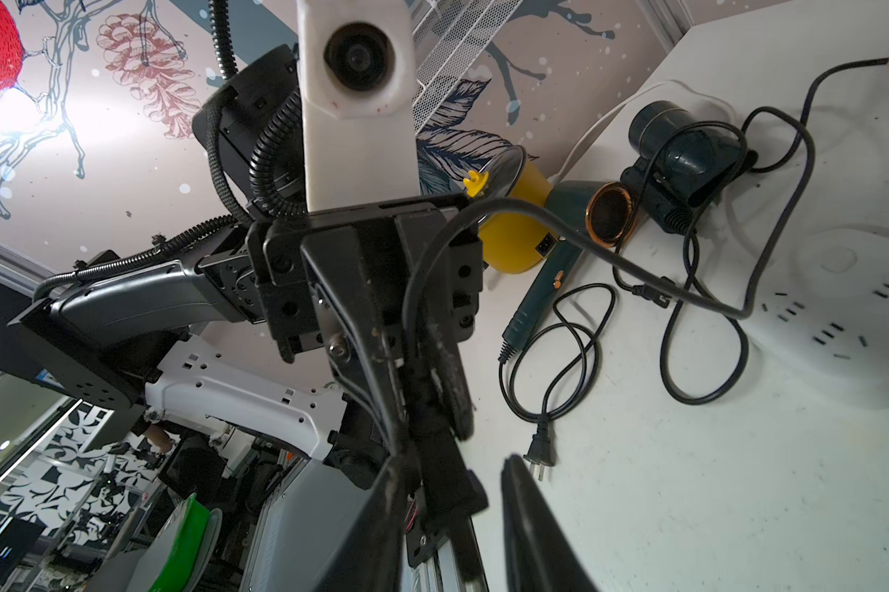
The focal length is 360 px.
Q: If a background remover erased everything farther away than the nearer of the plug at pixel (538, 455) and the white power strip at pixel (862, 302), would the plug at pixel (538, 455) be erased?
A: yes
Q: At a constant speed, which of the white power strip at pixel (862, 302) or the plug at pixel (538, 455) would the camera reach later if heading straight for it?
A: the plug
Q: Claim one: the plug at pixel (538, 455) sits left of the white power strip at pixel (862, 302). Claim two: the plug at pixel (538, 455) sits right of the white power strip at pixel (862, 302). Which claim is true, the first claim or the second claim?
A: the first claim
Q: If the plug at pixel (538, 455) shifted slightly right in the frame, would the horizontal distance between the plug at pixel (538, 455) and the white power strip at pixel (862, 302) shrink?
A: yes
